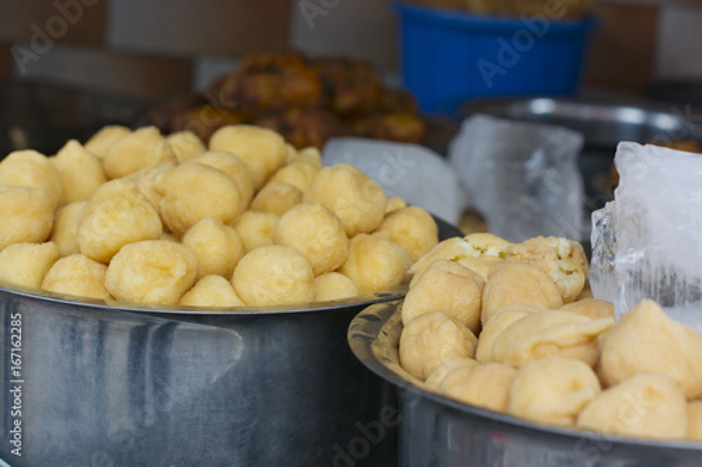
(1) Between the round dough ball at column 639, row 408 and the yellow dough ball at column 152, row 272, what's closest to the camera?
Solution: the round dough ball
(2) is the fried snack at column 549, row 338 nearer to camera compared to the surface at column 127, row 218
Solution: yes
(3) Let me check the distance from the fried snack at column 549, row 338 to the surface at column 127, row 218. A rough figure will do.
Solution: 298 millimeters
